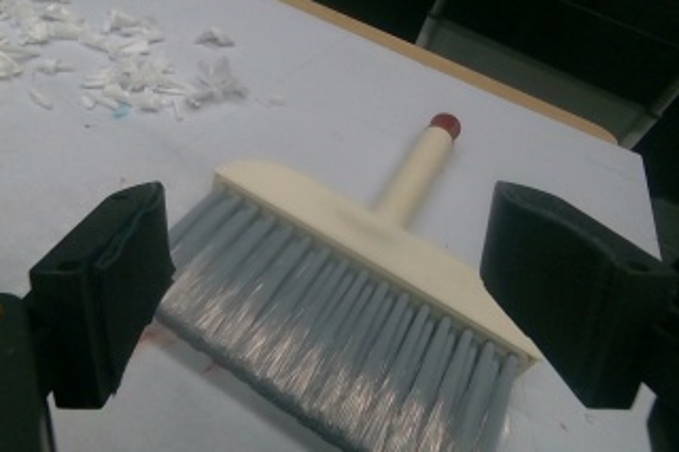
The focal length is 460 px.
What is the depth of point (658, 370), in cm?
6.5
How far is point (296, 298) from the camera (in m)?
0.185
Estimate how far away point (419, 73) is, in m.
0.425
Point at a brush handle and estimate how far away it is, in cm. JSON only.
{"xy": [408, 189], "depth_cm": 26.9}
